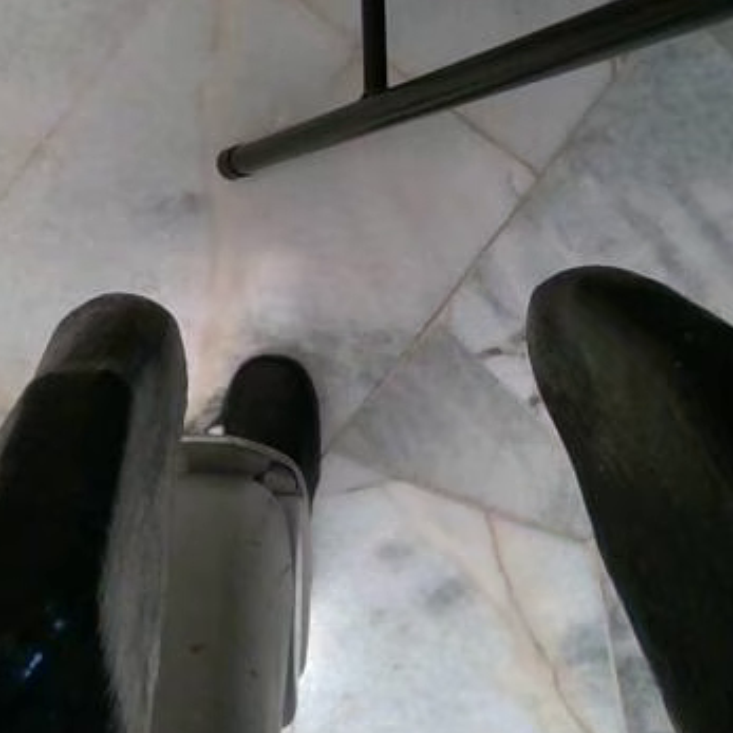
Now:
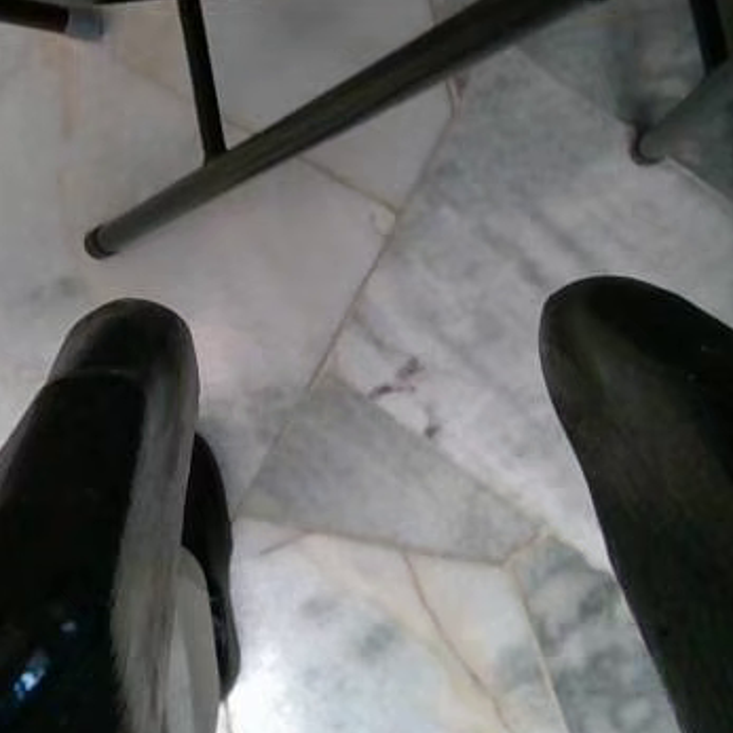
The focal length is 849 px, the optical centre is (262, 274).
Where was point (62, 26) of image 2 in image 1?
out of view
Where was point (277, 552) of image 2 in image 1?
[362, 492]
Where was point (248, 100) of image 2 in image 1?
[403, 40]
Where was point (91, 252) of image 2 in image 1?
[223, 171]
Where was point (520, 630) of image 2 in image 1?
[593, 610]
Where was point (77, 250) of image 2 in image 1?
[208, 167]
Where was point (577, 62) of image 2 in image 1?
out of view
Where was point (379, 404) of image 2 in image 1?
[486, 365]
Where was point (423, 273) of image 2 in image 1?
[554, 240]
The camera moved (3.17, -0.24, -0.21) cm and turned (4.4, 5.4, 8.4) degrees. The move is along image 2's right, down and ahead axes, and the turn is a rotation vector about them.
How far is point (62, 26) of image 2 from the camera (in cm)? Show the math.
Match in image 1: out of view, so can't triangulate
Estimated depth ≈ 64.1 cm
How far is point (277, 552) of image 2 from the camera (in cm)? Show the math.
Match in image 1: (362, 492)
Lens distortion: small
Corrected for the turn = (362, 492) rotated by (-4.4, -5.4, -8.4) degrees = (319, 549)
Shift in x = 319 - 277 = 42 px
Pixels from centre = 319 - 262 = 57 px
Depth = (focal length × move right - pixels from centre × move ahead) / shift = (849 × 3.17 - 57 × (-0.21)) / 42 = (2691.33 - (-11.97)) / 42 = 2703.3 / 42 = 64.4 cm
